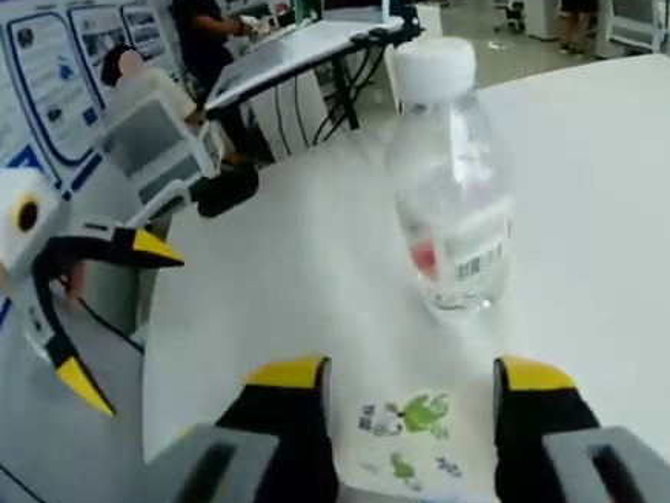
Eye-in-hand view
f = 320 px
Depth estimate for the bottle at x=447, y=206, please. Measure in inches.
Around 5.0 inches.
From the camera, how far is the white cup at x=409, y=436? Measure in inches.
Around 4.8 inches.
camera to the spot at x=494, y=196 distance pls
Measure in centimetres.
Around 12.3 centimetres.
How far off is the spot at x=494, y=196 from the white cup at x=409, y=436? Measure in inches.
Around 4.4 inches.
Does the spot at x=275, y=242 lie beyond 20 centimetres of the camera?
Yes.
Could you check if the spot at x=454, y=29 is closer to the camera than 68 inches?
No.
